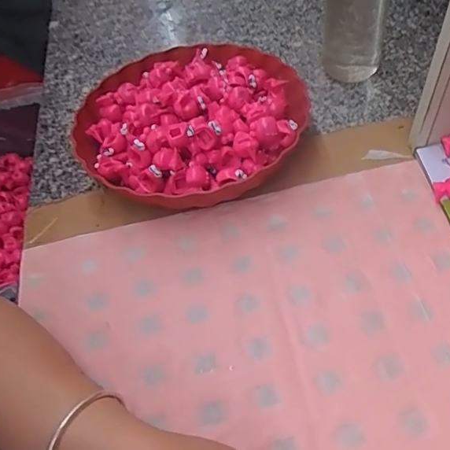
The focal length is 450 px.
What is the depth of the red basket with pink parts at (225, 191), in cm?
47.4
